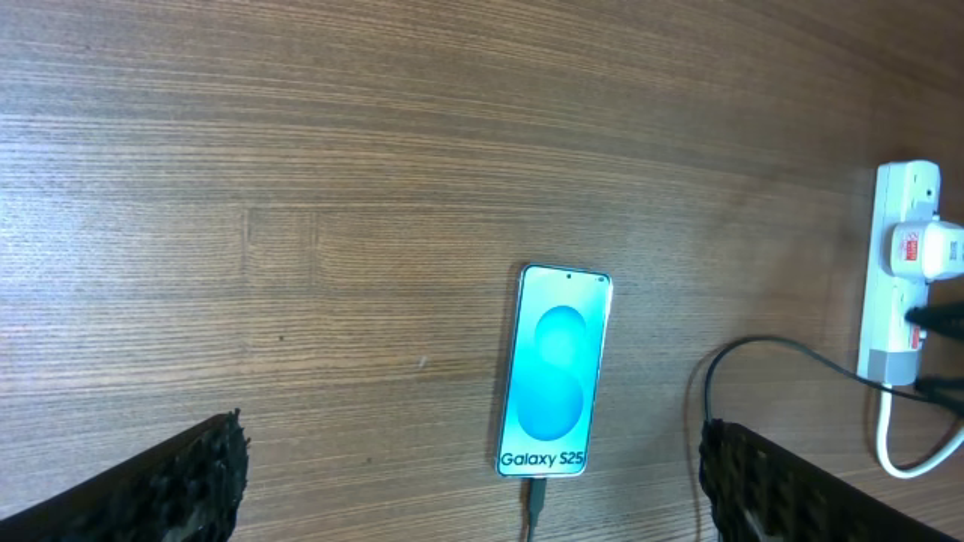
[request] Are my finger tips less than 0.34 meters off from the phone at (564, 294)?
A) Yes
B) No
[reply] A
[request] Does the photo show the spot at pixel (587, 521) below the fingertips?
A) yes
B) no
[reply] A
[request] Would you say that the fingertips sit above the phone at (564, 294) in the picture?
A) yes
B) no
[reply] B
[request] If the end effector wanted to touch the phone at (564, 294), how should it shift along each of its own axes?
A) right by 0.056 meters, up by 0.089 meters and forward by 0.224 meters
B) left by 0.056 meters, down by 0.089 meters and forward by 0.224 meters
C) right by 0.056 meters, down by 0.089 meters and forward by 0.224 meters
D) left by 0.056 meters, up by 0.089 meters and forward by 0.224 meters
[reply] C
